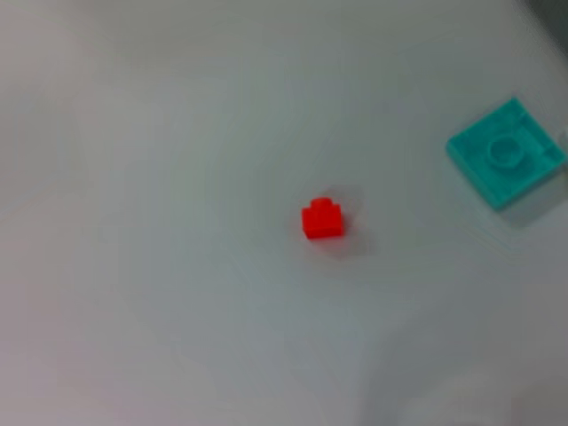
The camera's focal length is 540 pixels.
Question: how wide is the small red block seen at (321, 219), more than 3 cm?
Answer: no

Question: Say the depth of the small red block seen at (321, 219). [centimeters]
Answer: Close to 21.5 cm.

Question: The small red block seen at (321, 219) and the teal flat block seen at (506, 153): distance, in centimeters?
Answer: 7.8 cm or so.

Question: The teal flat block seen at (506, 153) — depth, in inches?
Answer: Close to 8.5 in.

